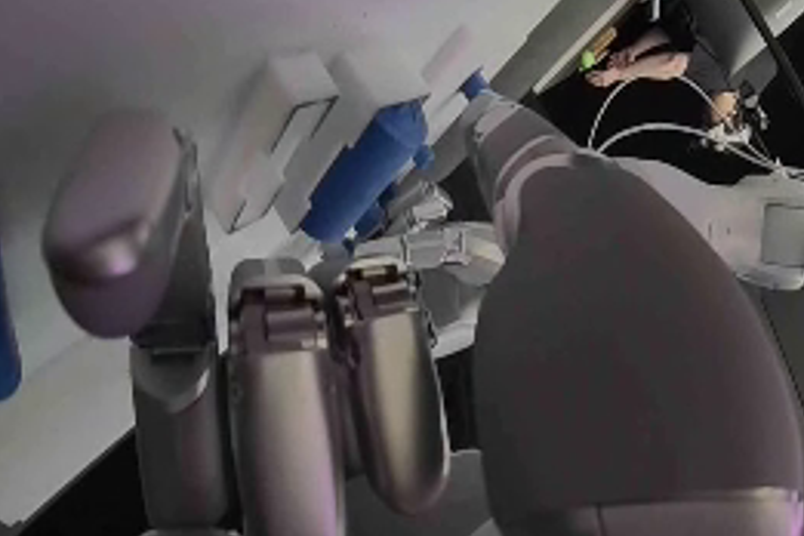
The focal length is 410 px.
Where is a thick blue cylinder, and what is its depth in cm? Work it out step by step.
Location: (395, 134)
Endpoints: (343, 151), (385, 186)
Size in the image = sqrt((385 - 343)^2 + (186 - 151)^2) = 55 px
Physical size ≈ 1.9 cm
Distance = focal length * physical size / size in the image = 410 * 1.9 / 55 = 14.2 cm
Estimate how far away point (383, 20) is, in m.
0.134
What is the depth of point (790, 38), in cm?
204.5
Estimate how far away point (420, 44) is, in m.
0.175
